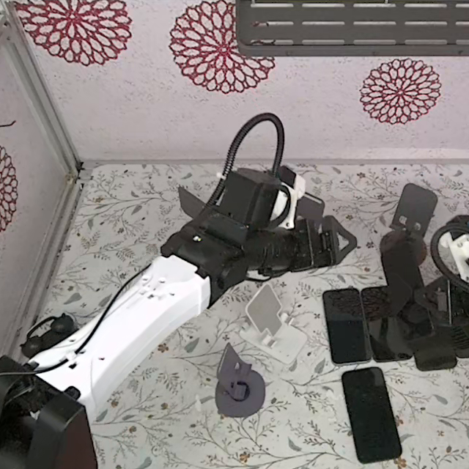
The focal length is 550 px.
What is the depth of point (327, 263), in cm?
71.2
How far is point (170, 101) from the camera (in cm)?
114.9
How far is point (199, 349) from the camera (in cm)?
95.5
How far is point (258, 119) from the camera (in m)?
0.660
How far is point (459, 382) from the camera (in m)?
0.915
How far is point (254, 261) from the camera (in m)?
0.674
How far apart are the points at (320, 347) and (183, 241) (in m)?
0.442
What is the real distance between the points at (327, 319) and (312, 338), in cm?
4.3
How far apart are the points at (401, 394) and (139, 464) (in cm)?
42.5
